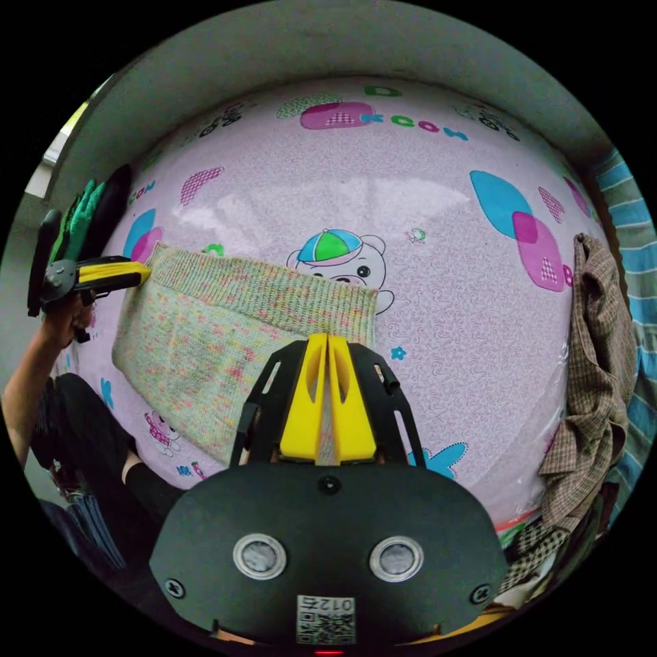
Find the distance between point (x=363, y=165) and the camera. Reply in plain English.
From where the picture was taken, point (x=363, y=165) is about 18.3 cm away.
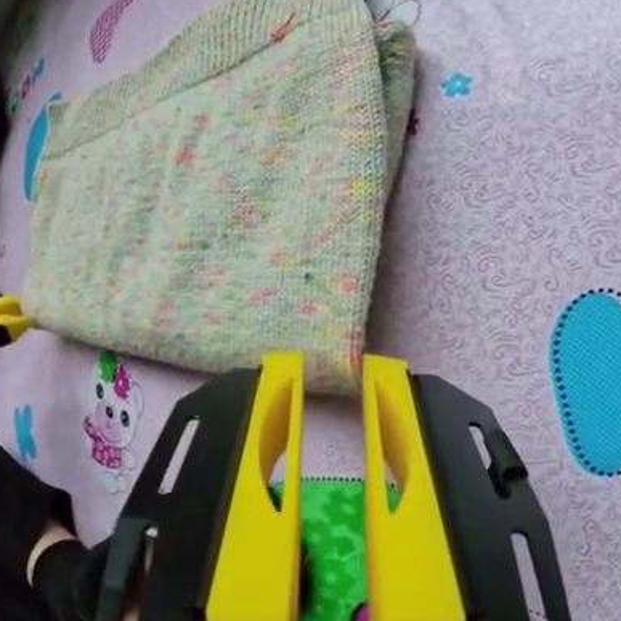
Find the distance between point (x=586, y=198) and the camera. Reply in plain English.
From where the picture was taken, point (x=586, y=198) is about 15.0 cm away.
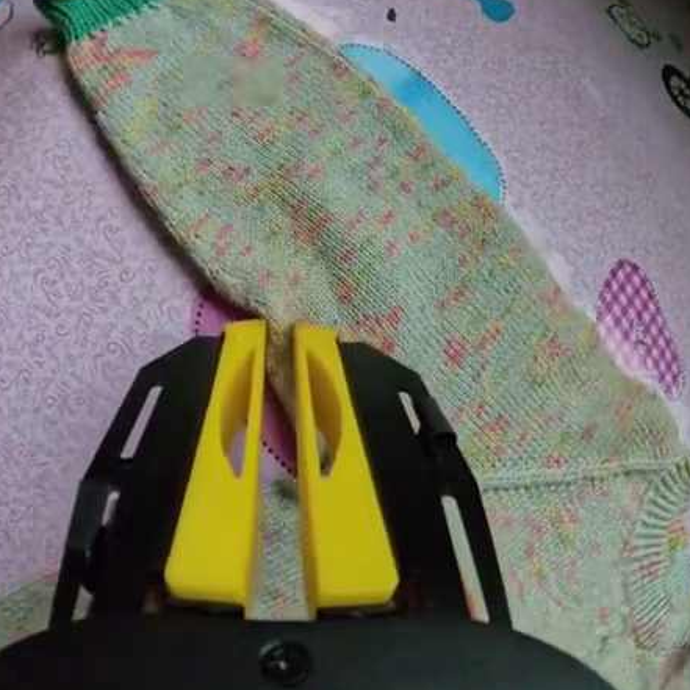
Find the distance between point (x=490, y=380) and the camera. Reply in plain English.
From where the picture was taken, point (x=490, y=380) is about 19.3 cm away.
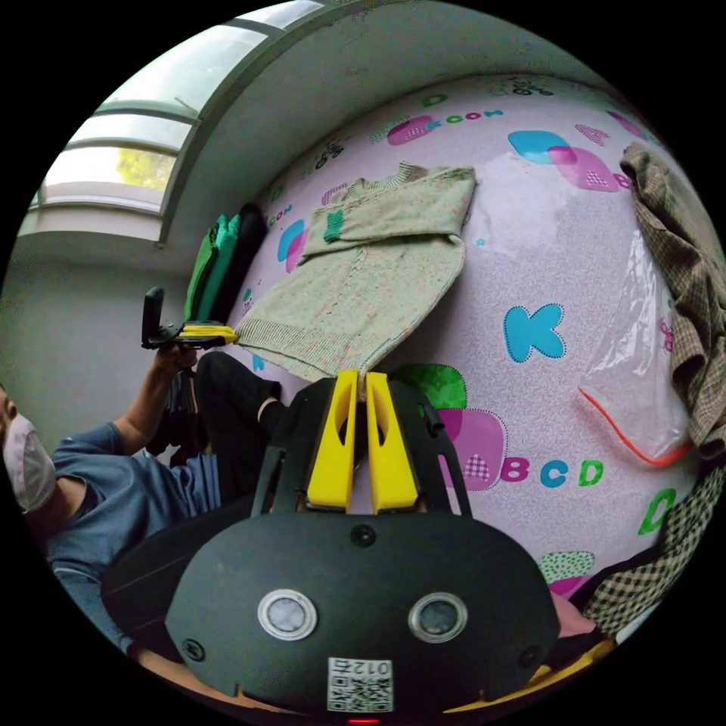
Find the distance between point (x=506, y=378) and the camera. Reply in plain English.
From where the picture was taken, point (x=506, y=378) is about 22.9 cm away.
